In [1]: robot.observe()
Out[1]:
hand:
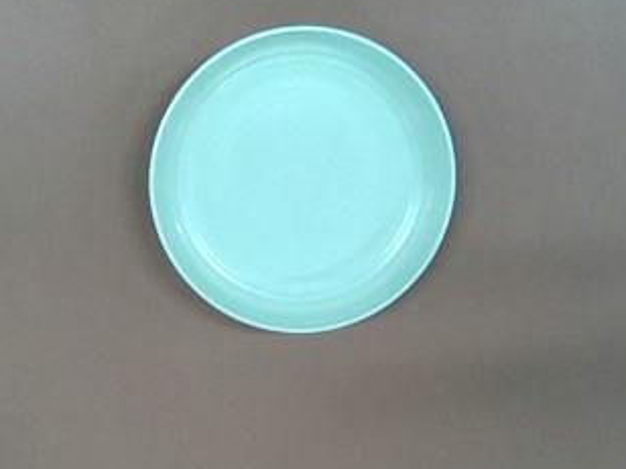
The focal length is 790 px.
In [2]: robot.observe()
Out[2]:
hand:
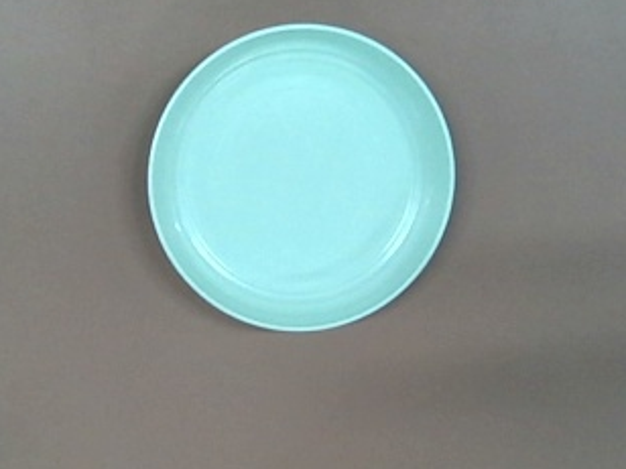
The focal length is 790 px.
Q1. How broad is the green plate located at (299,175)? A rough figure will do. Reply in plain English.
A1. Measured across, the green plate located at (299,175) comes to 201 mm.

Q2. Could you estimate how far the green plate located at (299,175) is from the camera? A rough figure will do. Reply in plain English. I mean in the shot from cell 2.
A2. In camera coordinates, the green plate located at (299,175) has a depth of 530 mm.

